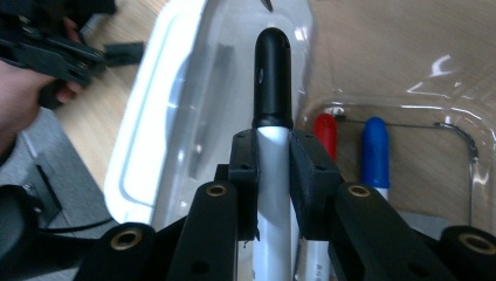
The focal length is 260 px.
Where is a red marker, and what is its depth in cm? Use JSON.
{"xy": [325, 134], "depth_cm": 18.0}
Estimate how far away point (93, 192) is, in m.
1.141
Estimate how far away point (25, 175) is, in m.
1.333
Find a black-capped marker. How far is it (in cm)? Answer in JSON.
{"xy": [273, 88], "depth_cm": 10.0}
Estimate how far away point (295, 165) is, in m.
0.091
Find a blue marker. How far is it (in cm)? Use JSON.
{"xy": [374, 141], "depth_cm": 16.7}
